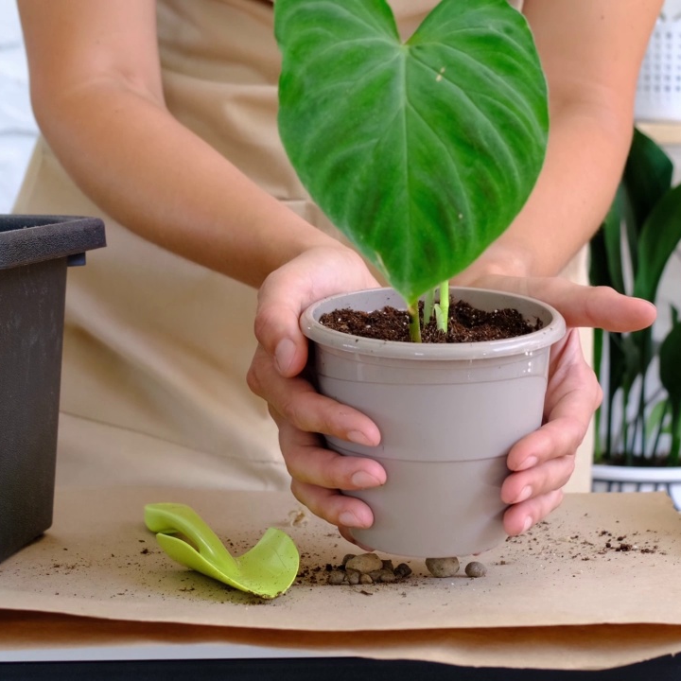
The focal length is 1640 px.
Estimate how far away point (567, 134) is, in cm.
122.3
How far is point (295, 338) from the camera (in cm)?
84.5
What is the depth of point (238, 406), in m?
1.27
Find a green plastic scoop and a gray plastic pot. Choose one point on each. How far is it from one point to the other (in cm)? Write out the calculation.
Green plastic scoop: at (218, 560), depth ≈ 88.1 cm
Gray plastic pot: at (436, 419), depth ≈ 82.4 cm
Difference in the image plane ≈ 14.0 cm
Depth difference = 88.1 - 82.4 = 5.7 cm
Total distance = √(difference in the image plane² + depth difference²) = √(14.0² + 5.7²) = 15.1 cm
